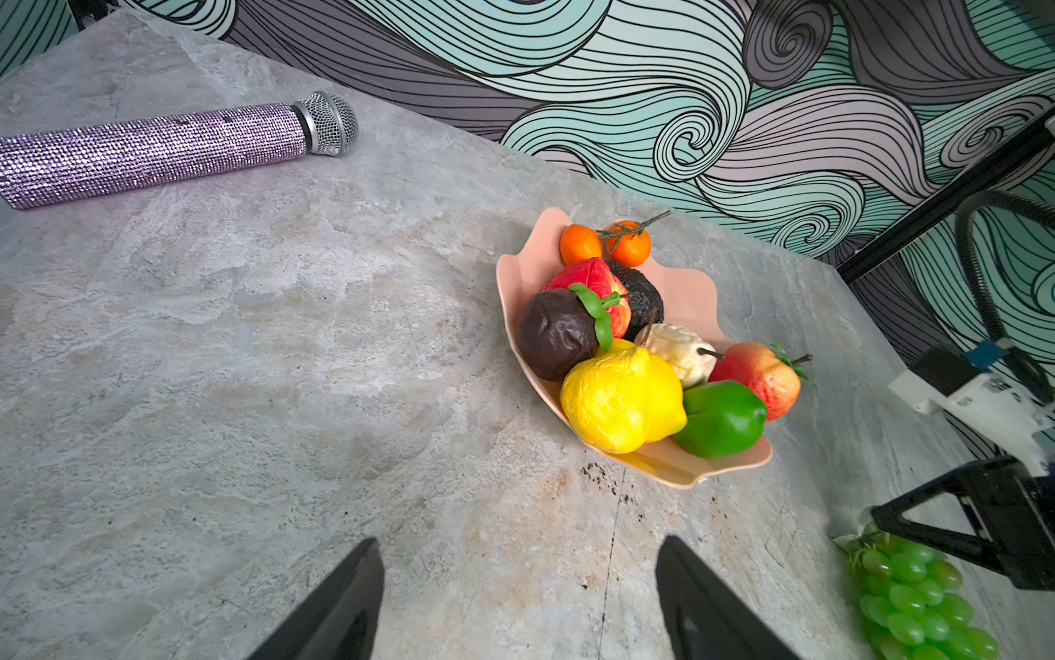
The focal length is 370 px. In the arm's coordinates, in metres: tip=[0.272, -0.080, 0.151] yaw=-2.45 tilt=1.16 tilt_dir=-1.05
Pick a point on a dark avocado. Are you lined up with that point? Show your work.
Dark avocado: at (556, 334)
Where the gripper would land if it went straight down: (419, 607)
Gap right in the picture ≈ 0.053 m
Gap up in the picture ≈ 0.130 m
Picture right, in the arm's axes = (cos(yaw), sin(yaw)) = (cos(-2.45), sin(-2.45)) = (-0.770, -0.638)
Picture up, in the arm's axes = (-sin(yaw), cos(yaw)) = (0.638, -0.770)
Move = gap right × picture right + gap up × picture up = 0.053 × (-0.770, -0.638) + 0.130 × (0.638, -0.770) = (0.042, -0.134) m
New position = tip + move = (0.272, -0.080) + (0.042, -0.134) = (0.314, -0.214) m
Length of the move = √(0.042² + (-0.134)²) = 0.140 m
Lined up (within 0.02 m)? 0.140 ≥ 0.02, so no
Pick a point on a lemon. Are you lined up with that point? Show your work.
Lemon: at (622, 400)
Where the gripper would land if it went straight down: (419, 607)
Gap right in the picture ≈ 0.084 m
Gap up in the picture ≈ 0.085 m
Picture right, in the arm's axes = (cos(yaw), sin(yaw)) = (cos(-2.45), sin(-2.45)) = (-0.770, -0.638)
Picture up, in the arm's axes = (-sin(yaw), cos(yaw)) = (0.638, -0.770)
Move = gap right × picture right + gap up × picture up = 0.084 × (-0.770, -0.638) + 0.085 × (0.638, -0.770) = (-0.010, -0.119) m
New position = tip + move = (0.272, -0.080) + (-0.010, -0.119) = (0.262, -0.199) m
Length of the move = √((-0.010)² + (-0.119)²) = 0.119 m
Lined up (within 0.02 m)? 0.119 ≥ 0.02, so no
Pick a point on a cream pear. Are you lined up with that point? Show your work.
Cream pear: at (676, 351)
Where the gripper would land if it went straight down: (419, 607)
Gap right in the picture ≈ 0.157 m
Gap up in the picture ≈ 0.148 m
Picture right, in the arm's axes = (cos(yaw), sin(yaw)) = (cos(-2.45), sin(-2.45)) = (-0.770, -0.638)
Picture up, in the arm's axes = (-sin(yaw), cos(yaw)) = (0.638, -0.770)
Move = gap right × picture right + gap up × picture up = 0.157 × (-0.770, -0.638) + 0.148 × (0.638, -0.770) = (-0.026, -0.214) m
New position = tip + move = (0.272, -0.080) + (-0.026, -0.214) = (0.246, -0.294) m
Length of the move = √((-0.026)² + (-0.214)²) = 0.216 m
Lined up (within 0.02 m)? 0.216 ≥ 0.02, so no
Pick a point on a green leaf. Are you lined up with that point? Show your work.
Green leaf: at (601, 317)
Where the gripper would land if it went straight down: (419, 607)
Gap right in the picture ≈ 0.084 m
Gap up in the picture ≈ 0.145 m
Picture right, in the arm's axes = (cos(yaw), sin(yaw)) = (cos(-2.45), sin(-2.45)) = (-0.770, -0.638)
Picture up, in the arm's axes = (-sin(yaw), cos(yaw)) = (0.638, -0.770)
Move = gap right × picture right + gap up × picture up = 0.084 × (-0.770, -0.638) + 0.145 × (0.638, -0.770) = (0.028, -0.165) m
New position = tip + move = (0.272, -0.080) + (0.028, -0.165) = (0.300, -0.245) m
Length of the move = √(0.028² + (-0.165)²) = 0.167 m
Lined up (within 0.02 m)? 0.167 ≥ 0.02, so no
